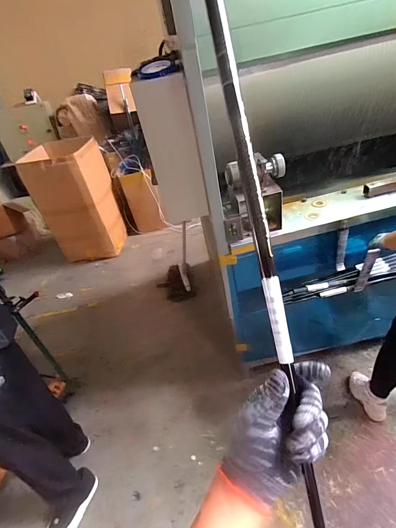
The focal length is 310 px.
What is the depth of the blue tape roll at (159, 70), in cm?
81.7
